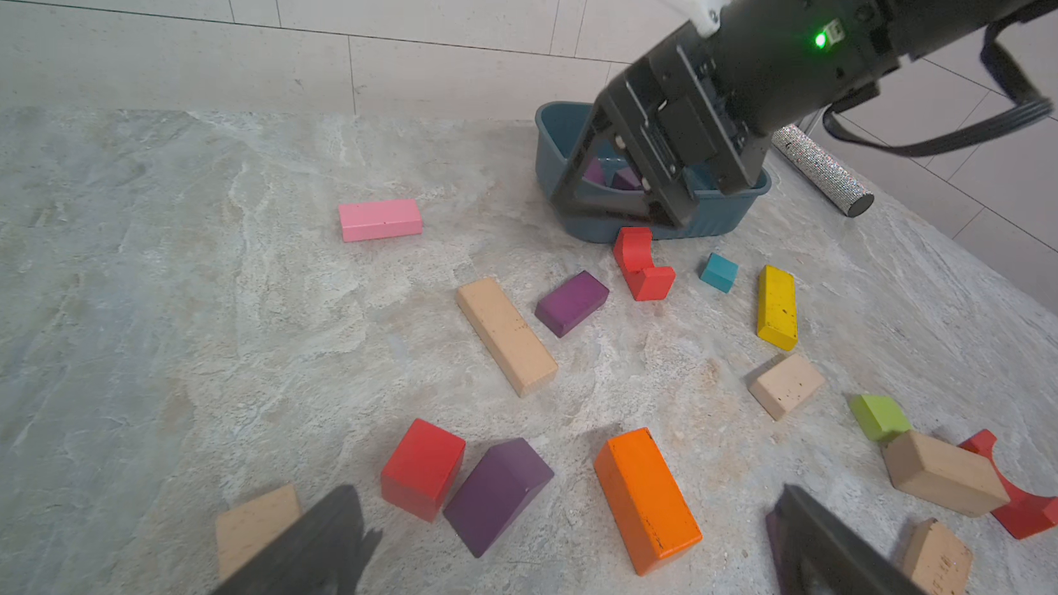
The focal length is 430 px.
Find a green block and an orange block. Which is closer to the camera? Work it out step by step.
Green block: pixel (879, 417), depth ≈ 31.6 cm
Orange block: pixel (644, 498), depth ≈ 22.4 cm
Comparison: 22.4 < 31.6
Closer to the camera: orange block
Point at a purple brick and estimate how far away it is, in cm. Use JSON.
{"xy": [496, 492], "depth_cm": 21.2}
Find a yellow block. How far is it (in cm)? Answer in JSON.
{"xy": [777, 307], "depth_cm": 37.9}
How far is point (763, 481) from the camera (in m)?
0.272
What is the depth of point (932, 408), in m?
0.360
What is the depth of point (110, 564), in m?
0.178
